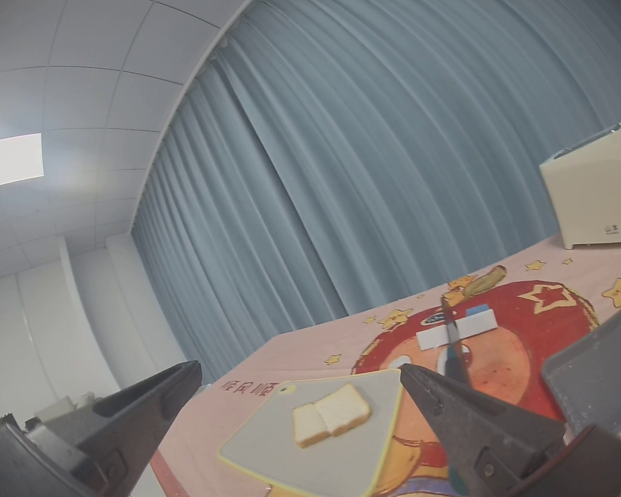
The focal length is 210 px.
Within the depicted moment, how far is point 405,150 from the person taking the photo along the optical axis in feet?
2.76

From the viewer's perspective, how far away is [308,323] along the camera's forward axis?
1.31 metres

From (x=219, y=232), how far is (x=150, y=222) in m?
1.54

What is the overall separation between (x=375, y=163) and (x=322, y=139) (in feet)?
1.11

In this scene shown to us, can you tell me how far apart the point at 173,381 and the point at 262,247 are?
1.34m

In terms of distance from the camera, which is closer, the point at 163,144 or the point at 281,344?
the point at 281,344

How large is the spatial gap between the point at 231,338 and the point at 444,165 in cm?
204.6

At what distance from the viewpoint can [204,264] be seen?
1768 millimetres

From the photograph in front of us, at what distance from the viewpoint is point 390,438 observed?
16.0 centimetres

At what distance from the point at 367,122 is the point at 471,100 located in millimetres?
466

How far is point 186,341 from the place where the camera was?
2459mm

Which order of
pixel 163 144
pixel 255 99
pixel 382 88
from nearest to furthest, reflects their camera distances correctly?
1. pixel 382 88
2. pixel 255 99
3. pixel 163 144

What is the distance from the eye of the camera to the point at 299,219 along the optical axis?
3.977 ft

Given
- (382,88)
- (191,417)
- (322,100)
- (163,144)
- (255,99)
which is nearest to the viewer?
(191,417)

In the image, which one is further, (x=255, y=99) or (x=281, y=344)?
(x=255, y=99)

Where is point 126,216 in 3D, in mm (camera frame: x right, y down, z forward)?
(-2761, -525, 2547)

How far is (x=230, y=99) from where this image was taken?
1291 millimetres

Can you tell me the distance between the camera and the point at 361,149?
0.95 metres

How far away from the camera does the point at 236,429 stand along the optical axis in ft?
0.91

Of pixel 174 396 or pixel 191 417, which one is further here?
pixel 191 417

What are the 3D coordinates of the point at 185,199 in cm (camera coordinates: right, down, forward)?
(-114.5, -47.0, 175.7)

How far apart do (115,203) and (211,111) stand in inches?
80.88

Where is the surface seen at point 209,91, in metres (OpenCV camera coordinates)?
(-0.802, -1.285, 1.392)
